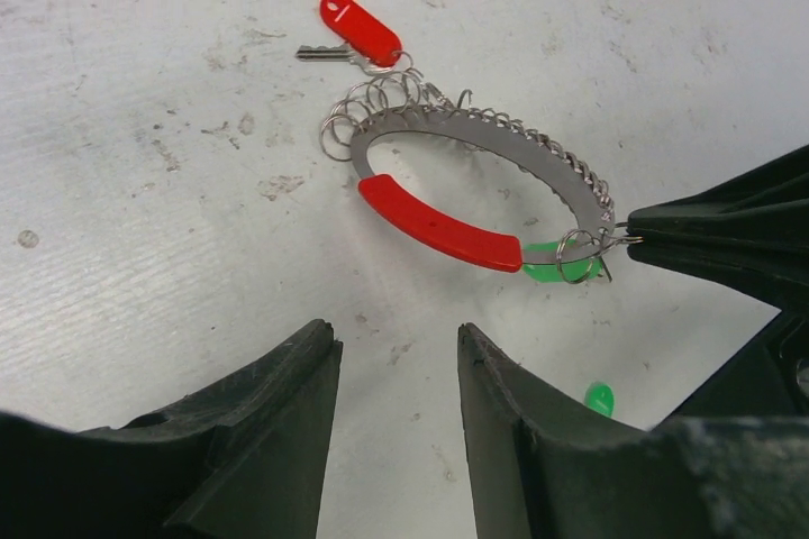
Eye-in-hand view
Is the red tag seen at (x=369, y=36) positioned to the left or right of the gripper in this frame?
Left
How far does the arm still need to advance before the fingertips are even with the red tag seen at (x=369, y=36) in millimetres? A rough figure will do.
Approximately 180 mm
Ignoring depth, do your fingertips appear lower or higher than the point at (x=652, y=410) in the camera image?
Higher
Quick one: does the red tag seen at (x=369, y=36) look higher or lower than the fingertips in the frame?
Higher
